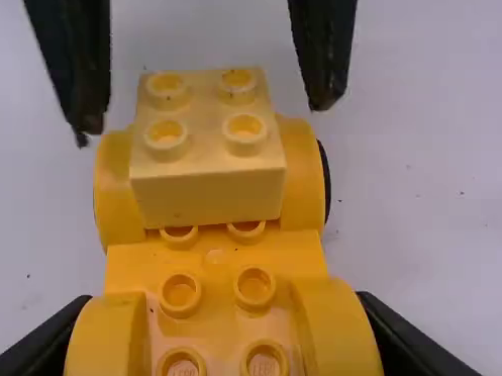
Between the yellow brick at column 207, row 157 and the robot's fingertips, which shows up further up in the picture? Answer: The yellow brick at column 207, row 157.
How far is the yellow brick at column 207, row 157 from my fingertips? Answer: Approximately 4.0 cm.
